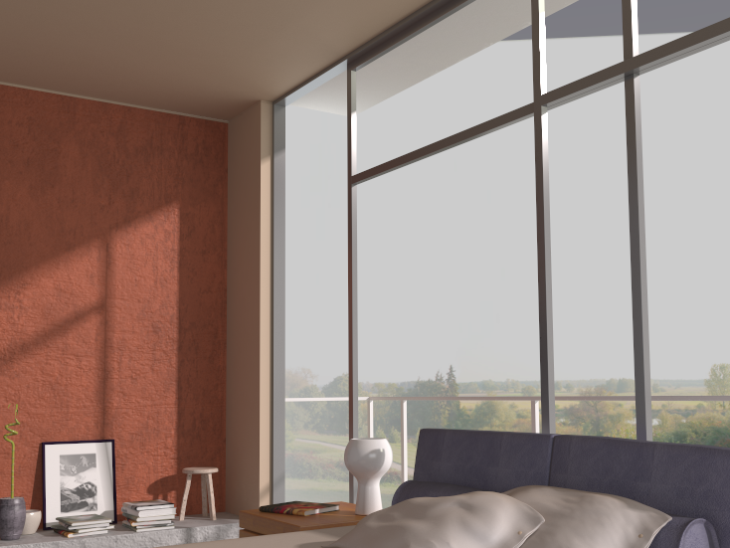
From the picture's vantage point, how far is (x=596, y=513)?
8.34 feet

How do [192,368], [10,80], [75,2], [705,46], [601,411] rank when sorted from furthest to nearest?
[601,411] → [192,368] → [10,80] → [75,2] → [705,46]

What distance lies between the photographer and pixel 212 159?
21.8 feet

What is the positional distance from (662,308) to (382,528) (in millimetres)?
20625

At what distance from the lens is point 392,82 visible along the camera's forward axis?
590 centimetres

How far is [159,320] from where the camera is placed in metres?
6.28

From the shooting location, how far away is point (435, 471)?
366 cm

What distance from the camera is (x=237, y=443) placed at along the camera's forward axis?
6253mm

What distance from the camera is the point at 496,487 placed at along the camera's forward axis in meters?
3.31

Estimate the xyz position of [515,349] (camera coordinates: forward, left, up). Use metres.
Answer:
(22.43, -3.87, -1.94)

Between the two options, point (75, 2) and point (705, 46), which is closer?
point (705, 46)

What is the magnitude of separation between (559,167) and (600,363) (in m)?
5.19

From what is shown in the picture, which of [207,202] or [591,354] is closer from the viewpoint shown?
[207,202]

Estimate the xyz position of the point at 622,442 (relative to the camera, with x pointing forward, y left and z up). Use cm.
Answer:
(285, -85, -55)

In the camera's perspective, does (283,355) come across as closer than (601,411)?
Yes

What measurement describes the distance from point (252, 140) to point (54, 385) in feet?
7.00

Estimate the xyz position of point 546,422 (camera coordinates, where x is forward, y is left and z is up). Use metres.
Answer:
(3.74, -0.78, -0.64)

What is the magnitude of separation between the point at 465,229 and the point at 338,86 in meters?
17.3

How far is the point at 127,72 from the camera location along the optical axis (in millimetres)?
5742

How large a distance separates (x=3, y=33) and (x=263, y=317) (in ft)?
7.59

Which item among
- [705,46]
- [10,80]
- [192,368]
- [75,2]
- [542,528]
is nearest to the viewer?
[542,528]

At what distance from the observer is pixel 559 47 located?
76.5 feet

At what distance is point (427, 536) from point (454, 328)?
20207 millimetres
